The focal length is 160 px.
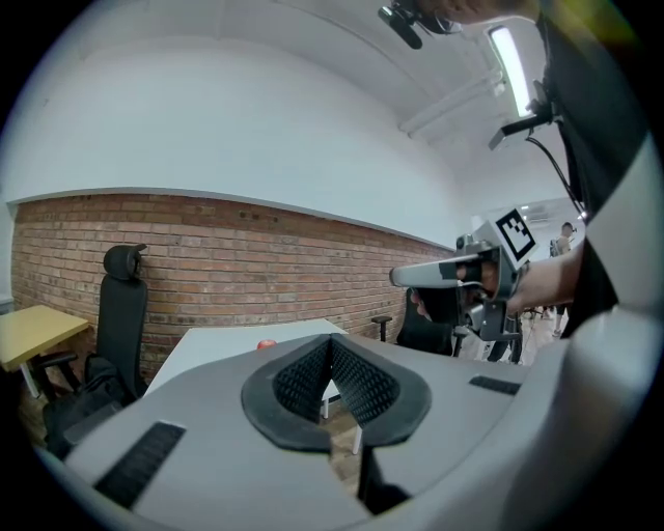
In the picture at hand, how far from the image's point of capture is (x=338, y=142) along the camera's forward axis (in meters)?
0.95

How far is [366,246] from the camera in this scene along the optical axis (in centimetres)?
123.2

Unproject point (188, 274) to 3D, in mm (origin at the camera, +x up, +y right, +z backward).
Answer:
(-55, -711, -614)

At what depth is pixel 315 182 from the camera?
2.800 feet

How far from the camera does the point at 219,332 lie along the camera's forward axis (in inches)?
24.82

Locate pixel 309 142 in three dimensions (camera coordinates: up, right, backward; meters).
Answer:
(0.759, -0.138, -0.834)

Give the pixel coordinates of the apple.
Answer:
[267,343]

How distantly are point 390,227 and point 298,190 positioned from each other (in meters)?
0.77

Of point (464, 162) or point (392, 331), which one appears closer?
point (392, 331)

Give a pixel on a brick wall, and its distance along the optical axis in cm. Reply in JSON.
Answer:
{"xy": [206, 271], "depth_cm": 66.6}

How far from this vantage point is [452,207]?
7.096 feet

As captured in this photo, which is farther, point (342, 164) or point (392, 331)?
point (392, 331)

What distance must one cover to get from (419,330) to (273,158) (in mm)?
1640

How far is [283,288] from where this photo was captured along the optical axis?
87.8 centimetres

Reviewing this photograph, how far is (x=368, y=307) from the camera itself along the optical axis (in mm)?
1226

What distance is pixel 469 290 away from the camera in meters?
0.17

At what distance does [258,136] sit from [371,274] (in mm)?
1219

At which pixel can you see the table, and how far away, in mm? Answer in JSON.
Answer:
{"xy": [213, 348], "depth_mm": 485}

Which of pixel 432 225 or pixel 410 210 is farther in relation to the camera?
pixel 432 225

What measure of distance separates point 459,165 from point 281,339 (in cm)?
388.1
